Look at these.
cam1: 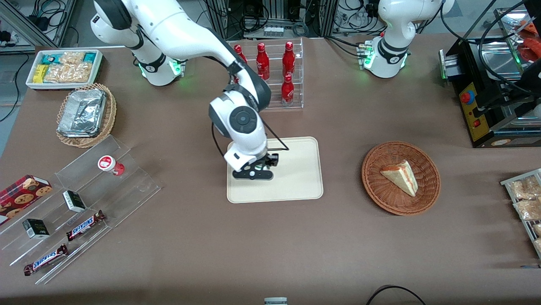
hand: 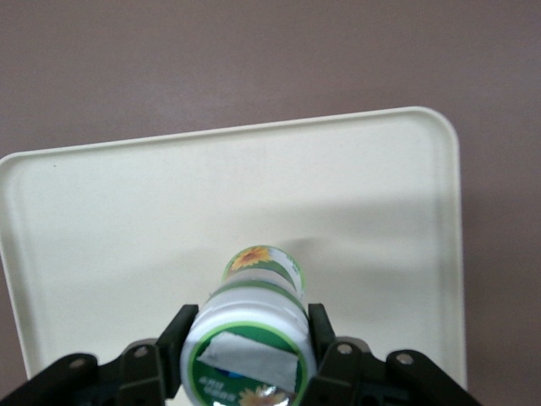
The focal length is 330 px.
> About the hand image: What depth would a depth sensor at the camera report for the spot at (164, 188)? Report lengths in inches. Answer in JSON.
{"result_in": 10.8}
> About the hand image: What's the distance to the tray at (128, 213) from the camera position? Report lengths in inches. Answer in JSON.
{"result_in": 11.0}
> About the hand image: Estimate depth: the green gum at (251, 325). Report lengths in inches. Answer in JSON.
{"result_in": 4.7}
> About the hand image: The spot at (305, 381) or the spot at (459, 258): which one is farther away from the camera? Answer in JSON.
{"result": "spot at (459, 258)"}
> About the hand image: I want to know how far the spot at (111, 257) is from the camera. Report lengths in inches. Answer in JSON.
{"result_in": 11.2}
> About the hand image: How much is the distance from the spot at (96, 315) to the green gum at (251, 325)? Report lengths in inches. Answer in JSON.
{"result_in": 9.3}
